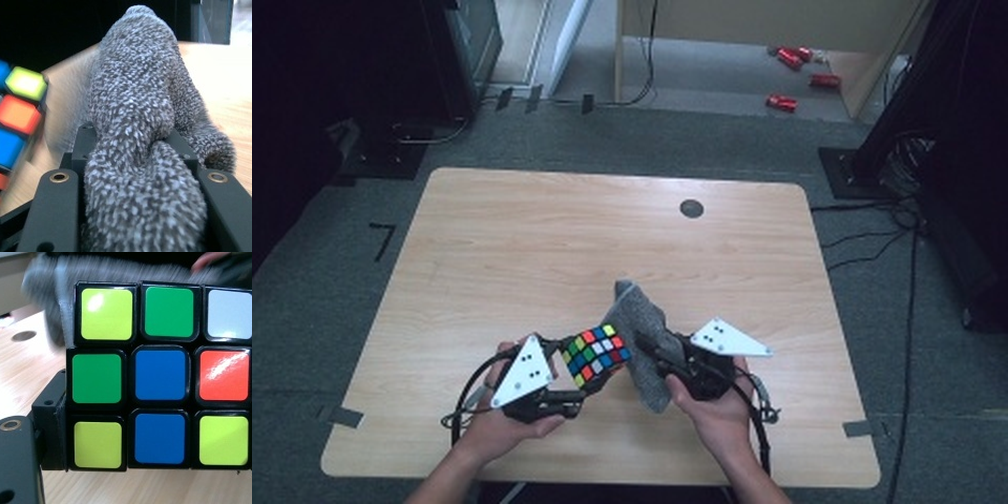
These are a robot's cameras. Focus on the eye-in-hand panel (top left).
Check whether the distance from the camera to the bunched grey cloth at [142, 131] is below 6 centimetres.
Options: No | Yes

No

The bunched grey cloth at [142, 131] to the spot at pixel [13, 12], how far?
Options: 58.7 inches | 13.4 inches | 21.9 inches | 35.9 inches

35.9 inches

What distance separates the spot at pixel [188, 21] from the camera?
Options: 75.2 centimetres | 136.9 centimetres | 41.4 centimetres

136.9 centimetres

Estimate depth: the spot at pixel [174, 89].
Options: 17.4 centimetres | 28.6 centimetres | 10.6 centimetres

10.6 centimetres

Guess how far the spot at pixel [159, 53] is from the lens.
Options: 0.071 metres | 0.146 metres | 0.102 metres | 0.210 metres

0.102 metres

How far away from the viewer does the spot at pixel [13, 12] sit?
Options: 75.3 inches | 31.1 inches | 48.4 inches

31.1 inches

